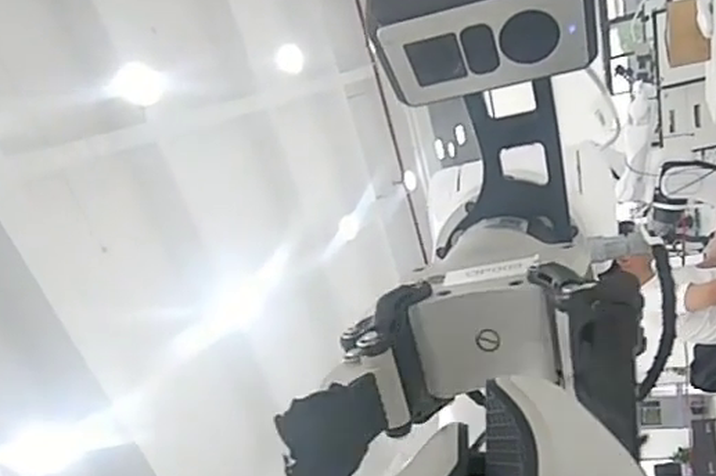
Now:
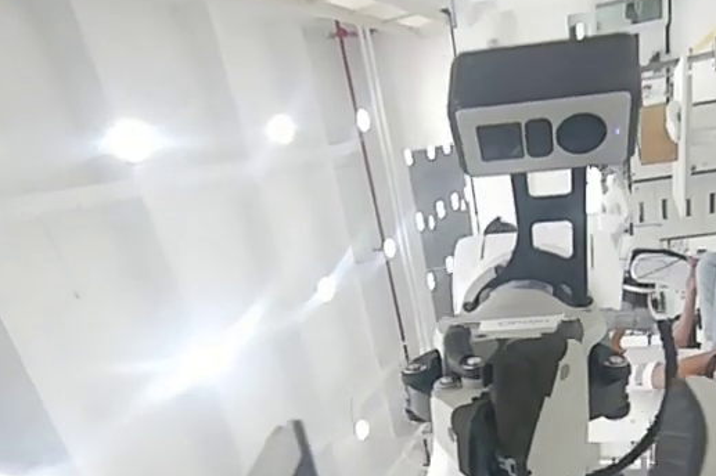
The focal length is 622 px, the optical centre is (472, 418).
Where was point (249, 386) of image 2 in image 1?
[280, 331]
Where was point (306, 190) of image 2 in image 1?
[321, 124]
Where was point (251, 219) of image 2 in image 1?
[267, 159]
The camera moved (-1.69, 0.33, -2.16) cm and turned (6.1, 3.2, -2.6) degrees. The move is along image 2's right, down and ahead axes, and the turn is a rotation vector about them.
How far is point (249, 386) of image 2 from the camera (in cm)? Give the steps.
Match in image 1: (280, 331)
Lens distortion: small
Without the rotation = (280, 331) rotated by (-6.1, -3.2, 2.6) degrees = (246, 387)
Shift in x = 246 − 249 = -3 px, too small to triangulate
Depth ≈ 533.0 cm
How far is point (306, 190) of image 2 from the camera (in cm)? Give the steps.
Match in image 1: (321, 124)
Lens distortion: small
Without the rotation = (321, 124) rotated by (-6.1, -3.2, 2.6) degrees = (303, 191)
Shift in x = 303 − 306 = -3 px, too small to triangulate
Depth ≈ 581.1 cm
